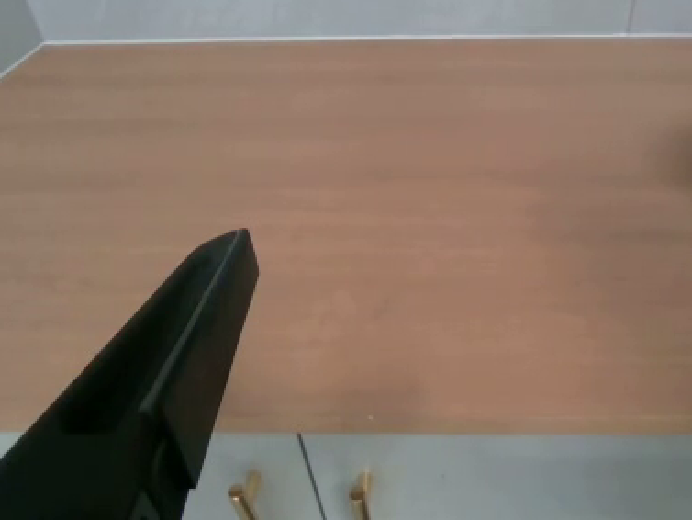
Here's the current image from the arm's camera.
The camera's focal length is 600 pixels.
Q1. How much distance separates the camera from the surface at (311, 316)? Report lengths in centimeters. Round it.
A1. 41

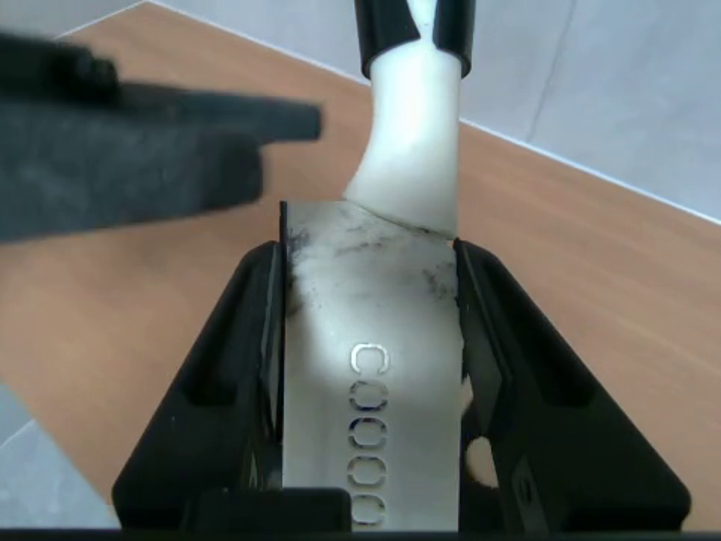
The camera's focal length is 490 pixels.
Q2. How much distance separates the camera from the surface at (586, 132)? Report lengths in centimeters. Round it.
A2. 55

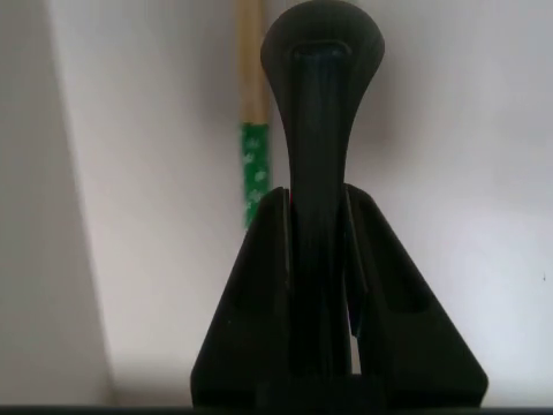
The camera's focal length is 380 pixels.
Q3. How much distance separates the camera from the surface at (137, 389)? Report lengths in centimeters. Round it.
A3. 27

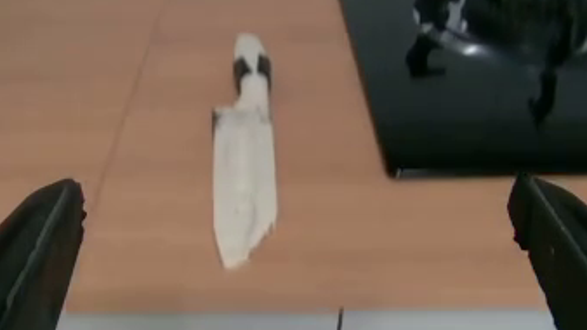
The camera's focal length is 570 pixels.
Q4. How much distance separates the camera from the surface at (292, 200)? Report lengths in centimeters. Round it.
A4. 35

